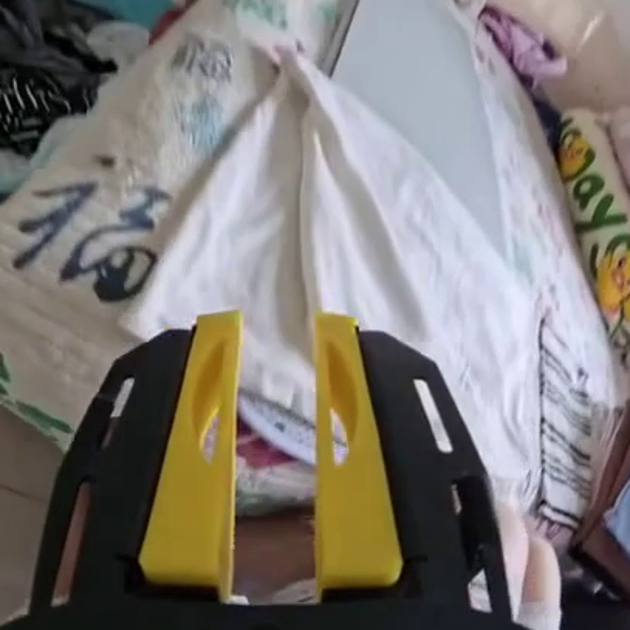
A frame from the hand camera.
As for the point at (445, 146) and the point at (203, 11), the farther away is the point at (445, 146).
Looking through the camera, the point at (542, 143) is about 1417 mm away.
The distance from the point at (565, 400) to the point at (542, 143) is 1119 mm.
